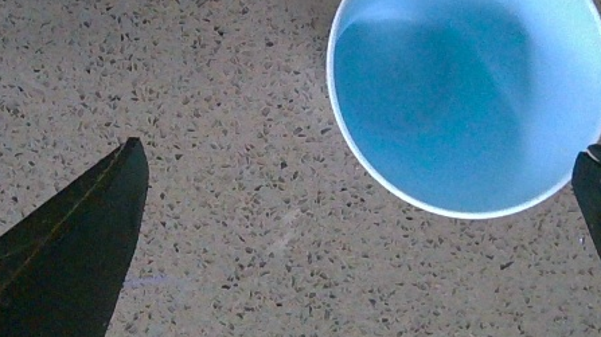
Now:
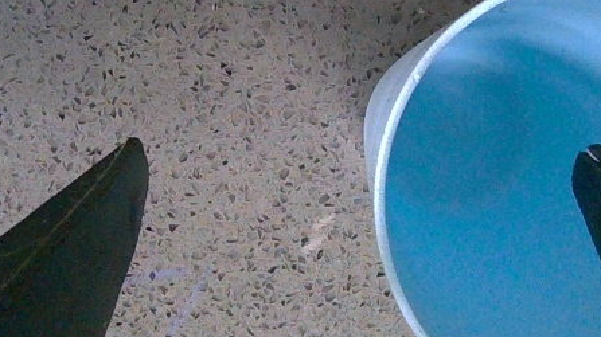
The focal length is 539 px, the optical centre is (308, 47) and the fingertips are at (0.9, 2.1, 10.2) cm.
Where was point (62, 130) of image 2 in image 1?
[88, 82]
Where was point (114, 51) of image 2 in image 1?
[130, 19]
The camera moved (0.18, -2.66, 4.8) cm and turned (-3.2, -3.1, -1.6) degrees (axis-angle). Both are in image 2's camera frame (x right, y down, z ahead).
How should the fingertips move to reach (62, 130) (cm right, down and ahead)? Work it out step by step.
Match in image 1: (88, 82)
Lens distortion: small
Without the rotation = (88, 82) rotated by (3.2, 3.1, 1.6) degrees = (121, 46)
Shift in y = 46 - 130 = -84 px
Pixels from centre = 46 - 47 = -1 px
Depth = (focal length * move down - pixels from centre * move ahead) / shift = (539 * (-2.66) - (-1) * 4.8) / (-84) = (-1433.74 - (-4.8)) / (-84) = -1428.94 / (-84) = 17.0 cm
Right of the camera = (x - centre x) * depth / focal length = (62 - 308) * 17.0 / 539 = -7.8 cm
Down from the camera = (y - centre y) * depth / focal length = (130 - 47) * 17.0 / 539 = 2.6 cm
Offset = (right, down, depth) - fingertips = (-7.8, 2.6, 17.0) - (0.9, 2.1, 10.2) = (-8.7, 0.5, 6.8) cm
Between the fingers? no
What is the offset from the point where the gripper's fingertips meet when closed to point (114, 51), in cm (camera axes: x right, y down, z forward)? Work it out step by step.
Match in image 1: (130, 19)
Lens distortion: small
Without the rotation = (130, 19) rotated by (3.2, 3.1, 1.6) degrees = (162, -15)
Shift in y = -15 - 51 = -66 px
Pixels from centre = -15 - 47 = -62 px
Depth = (focal length * move down - pixels from centre * move ahead) / shift = (539 * (-2.66) - (-62) * 4.8) / (-66) = (-1433.74 - (-297.6)) / (-66) = -1136.14 / (-66) = 17.2 cm
Right of the camera = (x - centre x) * depth / focal length = (114 - 308) * 17.2 / 539 = -6.2 cm
Down from the camera = (y - centre y) * depth / focal length = (51 - 47) * 17.2 / 539 = 0.1 cm
Offset = (right, down, depth) - fingertips = (-6.2, 0.1, 17.2) - (0.9, 2.1, 10.2) = (-7.1, -2.0, 7.0) cm
Between the fingers? no
